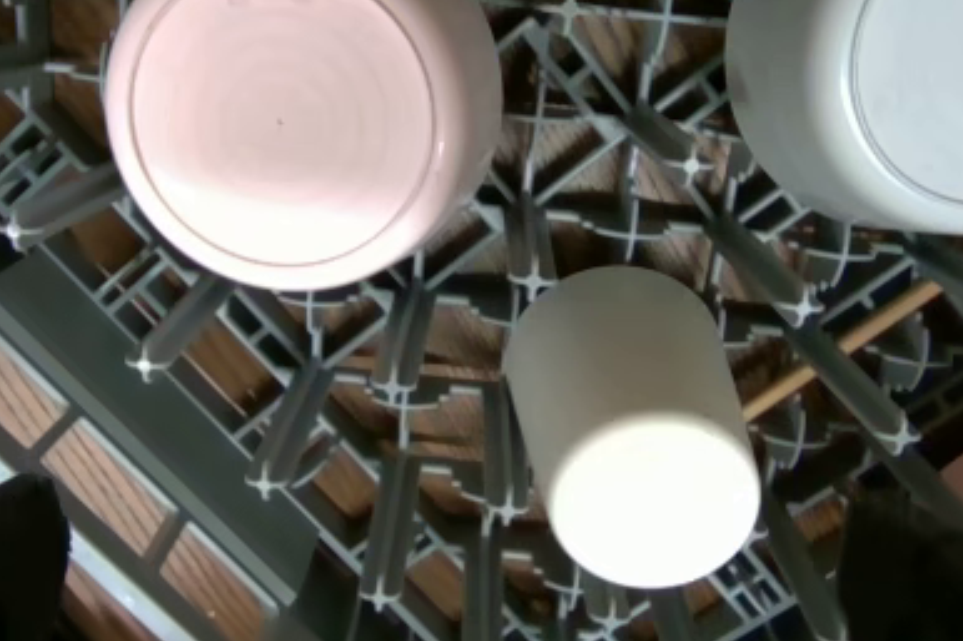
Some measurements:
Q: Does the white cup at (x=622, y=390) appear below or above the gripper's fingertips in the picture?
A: above
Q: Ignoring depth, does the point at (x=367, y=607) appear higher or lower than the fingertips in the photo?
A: lower
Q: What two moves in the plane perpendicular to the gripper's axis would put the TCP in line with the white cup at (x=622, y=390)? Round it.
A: right: 0.04 m, then down: 0.06 m
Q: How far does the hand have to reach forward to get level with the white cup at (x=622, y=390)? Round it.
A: 0.10 m
